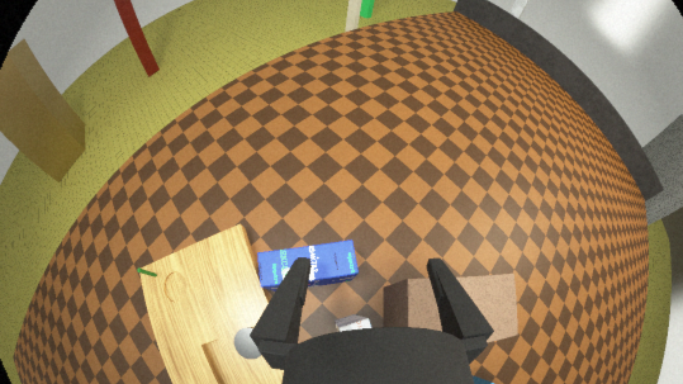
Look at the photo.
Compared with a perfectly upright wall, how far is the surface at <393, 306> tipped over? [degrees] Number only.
0
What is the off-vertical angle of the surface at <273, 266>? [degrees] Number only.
90
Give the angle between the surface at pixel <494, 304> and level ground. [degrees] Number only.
0
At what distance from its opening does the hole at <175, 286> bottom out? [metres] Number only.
0.003
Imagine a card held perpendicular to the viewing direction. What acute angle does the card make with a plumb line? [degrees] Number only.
62
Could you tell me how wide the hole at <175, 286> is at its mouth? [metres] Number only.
0.030
